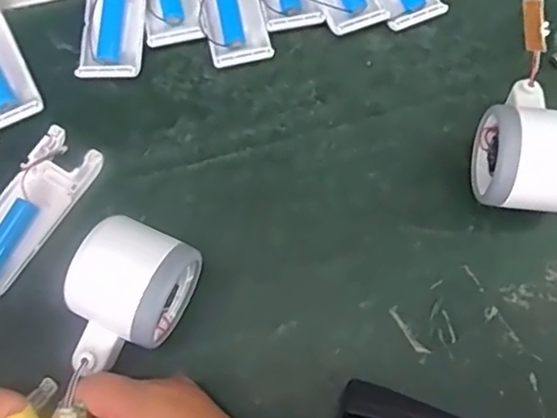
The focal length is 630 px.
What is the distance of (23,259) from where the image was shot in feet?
1.240

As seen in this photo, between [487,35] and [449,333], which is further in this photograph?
[487,35]

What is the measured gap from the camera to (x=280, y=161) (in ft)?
1.304

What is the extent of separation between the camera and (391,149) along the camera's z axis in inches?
15.83

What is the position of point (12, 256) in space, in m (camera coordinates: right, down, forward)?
(-0.157, 0.028, 0.375)

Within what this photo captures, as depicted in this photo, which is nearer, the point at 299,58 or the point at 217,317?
the point at 217,317

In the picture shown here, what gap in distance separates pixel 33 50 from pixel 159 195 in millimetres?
133

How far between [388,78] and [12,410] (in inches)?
11.54

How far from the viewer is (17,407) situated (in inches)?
12.22

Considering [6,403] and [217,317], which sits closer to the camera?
[6,403]

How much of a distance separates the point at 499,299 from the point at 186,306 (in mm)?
186

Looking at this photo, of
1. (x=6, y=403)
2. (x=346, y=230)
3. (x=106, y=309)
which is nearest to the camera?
(x=6, y=403)

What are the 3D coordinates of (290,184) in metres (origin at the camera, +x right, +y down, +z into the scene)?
(0.008, -0.015, 0.393)

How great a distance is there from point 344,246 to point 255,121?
9.8cm

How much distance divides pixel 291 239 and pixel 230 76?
116 millimetres

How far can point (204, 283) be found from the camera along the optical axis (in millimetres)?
374

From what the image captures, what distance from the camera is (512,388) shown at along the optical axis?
35.8 cm

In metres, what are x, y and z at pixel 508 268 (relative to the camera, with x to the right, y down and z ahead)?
(0.139, 0.036, 0.380)

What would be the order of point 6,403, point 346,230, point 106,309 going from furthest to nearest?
point 346,230, point 106,309, point 6,403

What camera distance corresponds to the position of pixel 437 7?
1.375 feet

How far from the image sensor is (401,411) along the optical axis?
1.059ft

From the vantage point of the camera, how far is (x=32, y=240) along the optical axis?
1.245ft

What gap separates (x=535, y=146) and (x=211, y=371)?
0.222m
